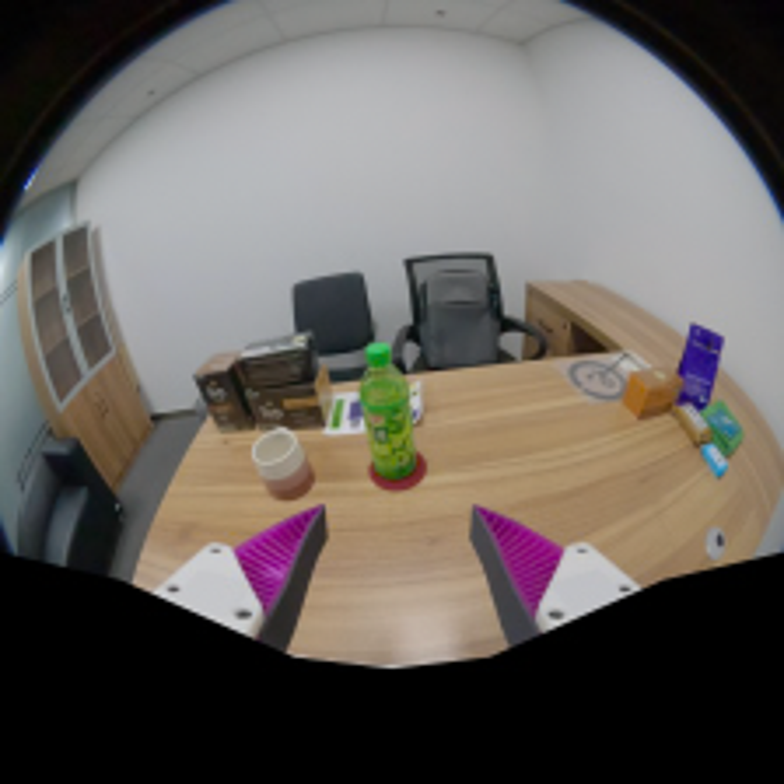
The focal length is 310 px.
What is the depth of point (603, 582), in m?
0.06
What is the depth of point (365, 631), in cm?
25.3
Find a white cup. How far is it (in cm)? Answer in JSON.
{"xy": [288, 477], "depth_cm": 40.9}
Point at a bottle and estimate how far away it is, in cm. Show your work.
Location: (386, 393)
Opposite edges: (366, 413), (408, 409)
Apparent span = √((408 - 366)² + (413 - 409)²) = 42 px
True span ≈ 5.3 cm
Depth = focal length · true span / apparent span = 310 · 5.3 / 42 = 39.1 cm
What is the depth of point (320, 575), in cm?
31.9
